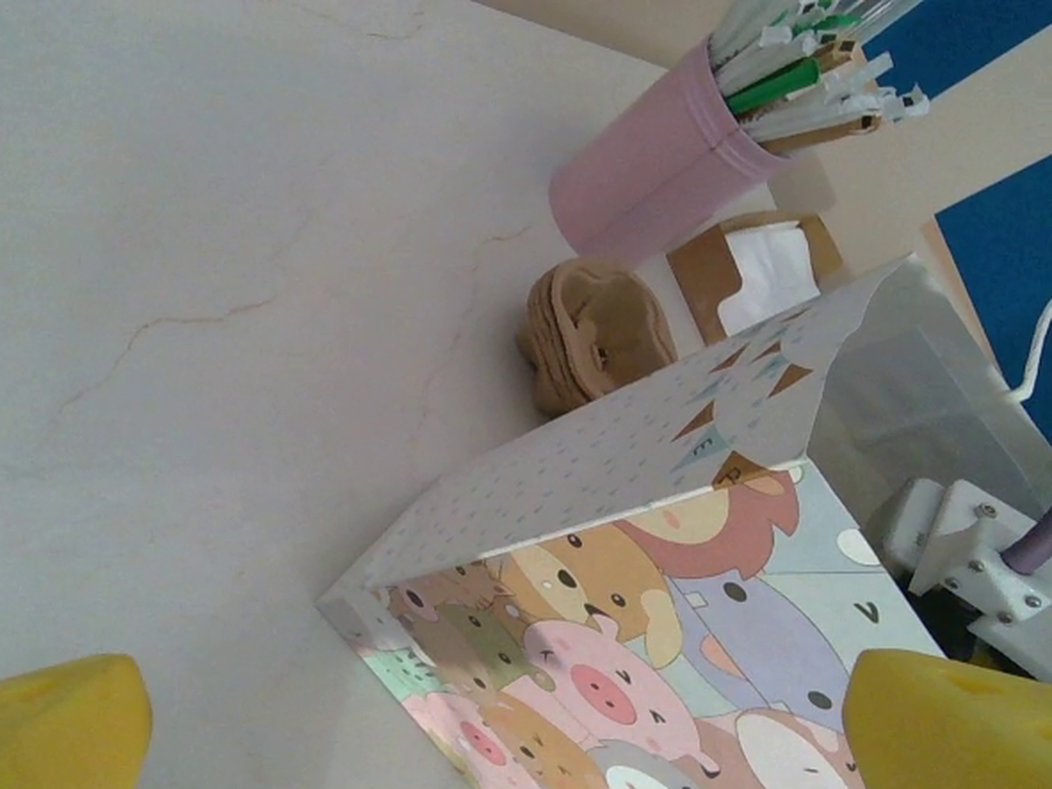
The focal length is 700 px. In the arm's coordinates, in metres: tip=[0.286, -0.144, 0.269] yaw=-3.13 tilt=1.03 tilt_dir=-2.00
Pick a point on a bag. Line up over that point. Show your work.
Bag: pixel (661, 588)
Going straight down, the gripper lands at: (132, 733)
Offset right in the image ≈ 0.087 m
Offset up in the image ≈ 0.032 m
Image right, in the arm's axes = (cos(yaw), sin(yaw)) = (cos(-3.13), sin(-3.13)) = (-1.000, -0.012)
Image up, in the arm's axes = (-sin(yaw), cos(yaw)) = (0.012, -1.000)
Move = offset right × image right + offset up × image up = 0.087 × (-1.000, -0.012) + 0.032 × (0.012, -1.000) = (-0.087, -0.033) m
Target = tip + move = (0.286, -0.144) + (-0.087, -0.033) = (0.199, -0.177) m
Distance to move = √((-0.087)² + (-0.033)²) = 0.093 m
Already lined up (within 0.02 m)? 0.093 ≥ 0.02, so no
